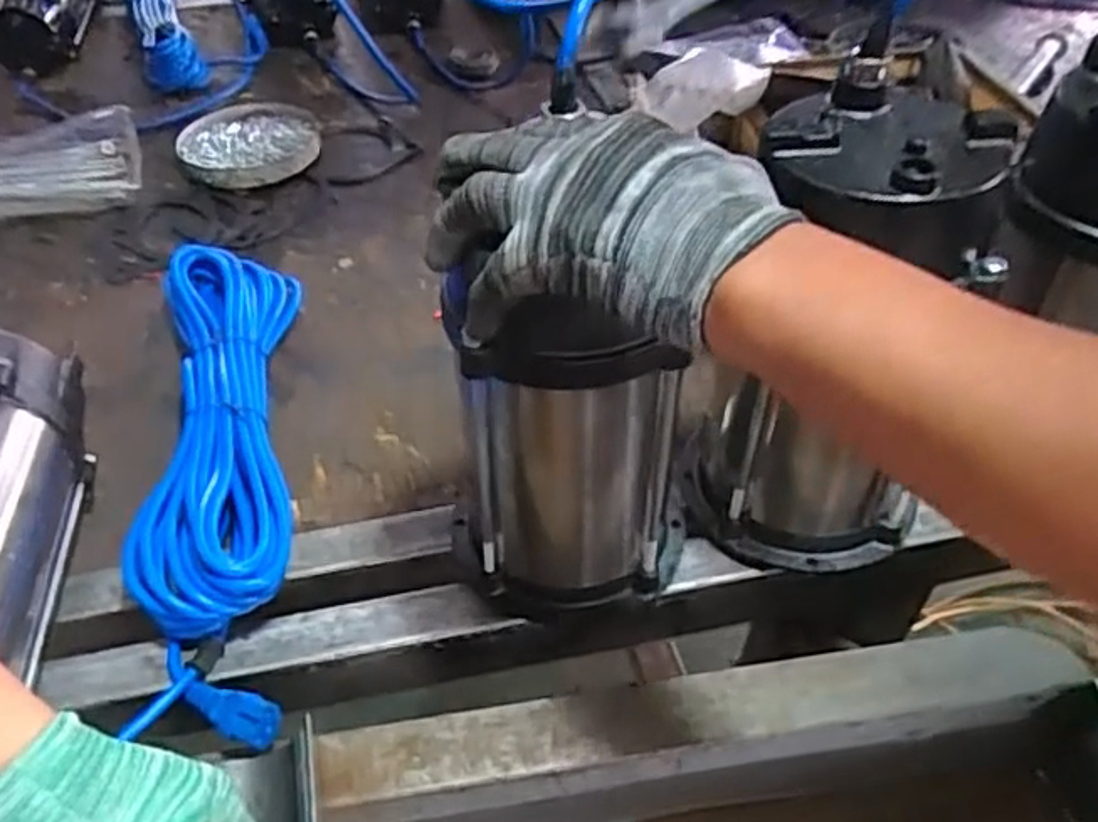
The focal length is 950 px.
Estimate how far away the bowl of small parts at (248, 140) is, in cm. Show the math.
Edge pixels: (175, 156), (320, 136)
Actual size ≈ 15.0 cm
Size in pixels = √((320 − 175)² + (156 − 136)²) = 146 px
Depth = focal length × actual size ÷ size in pixels = 950 × 15.0 ÷ 146 = 97.6 cm
